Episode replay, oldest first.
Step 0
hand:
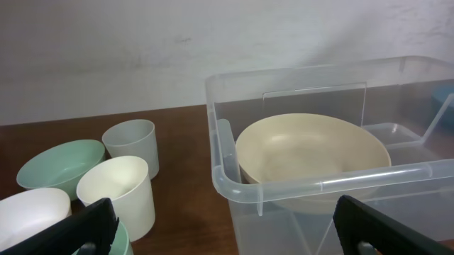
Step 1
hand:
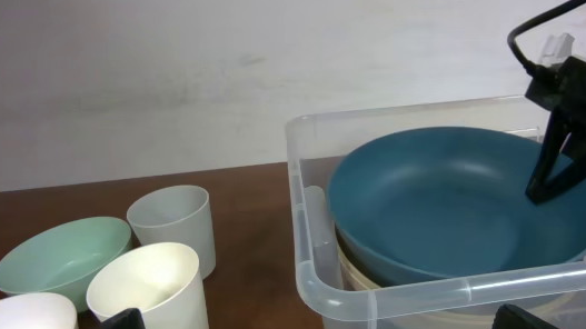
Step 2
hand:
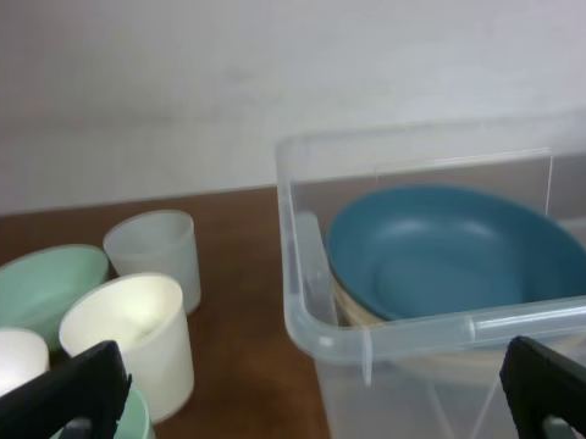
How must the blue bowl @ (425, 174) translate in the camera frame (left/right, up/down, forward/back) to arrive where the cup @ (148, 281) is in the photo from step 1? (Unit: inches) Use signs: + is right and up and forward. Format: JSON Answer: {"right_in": -9.4, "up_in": -3.6, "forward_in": -1.9}
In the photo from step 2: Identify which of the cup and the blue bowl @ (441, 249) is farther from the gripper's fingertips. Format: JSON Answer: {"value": "blue bowl"}
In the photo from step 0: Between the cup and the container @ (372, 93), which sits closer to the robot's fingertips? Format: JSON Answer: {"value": "cup"}
